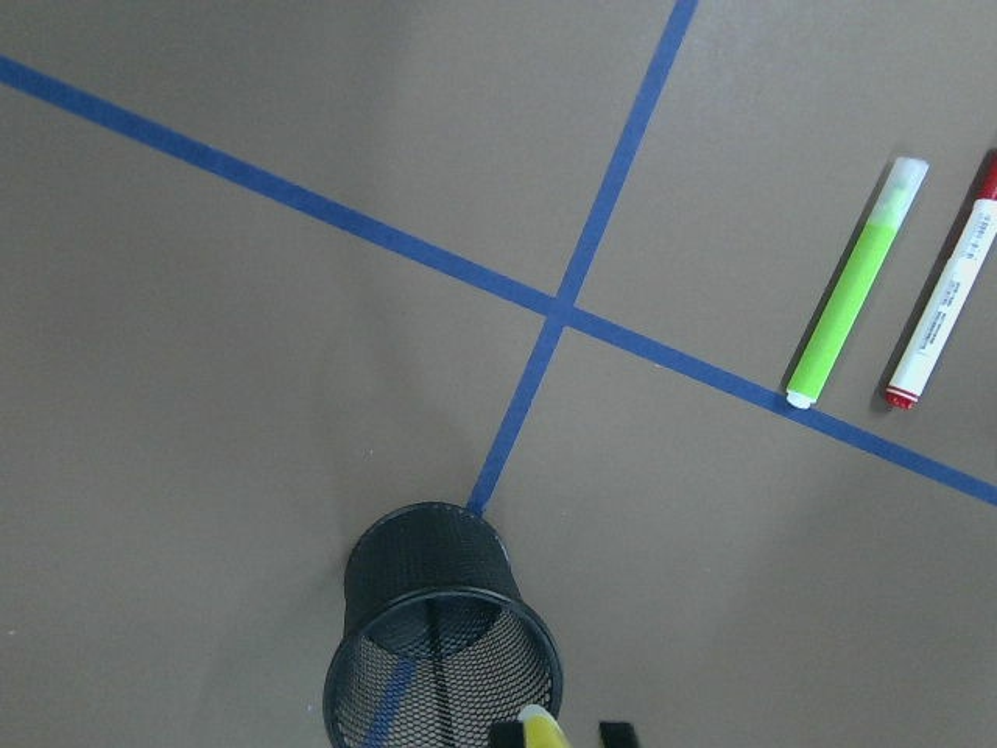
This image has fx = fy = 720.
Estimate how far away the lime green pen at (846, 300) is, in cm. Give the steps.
Actual span ~ 13.5 cm
Edge pixels: (796, 405), (914, 159)
Span in the image = sqrt((914 - 796)**2 + (405 - 159)**2) = 273 px
Distance from the camera = focal length * actual span / span in the image = 720 * 13.5 / 273 = 35.6 cm
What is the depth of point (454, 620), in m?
0.360
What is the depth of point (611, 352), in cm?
35.7
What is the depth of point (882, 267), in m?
0.375
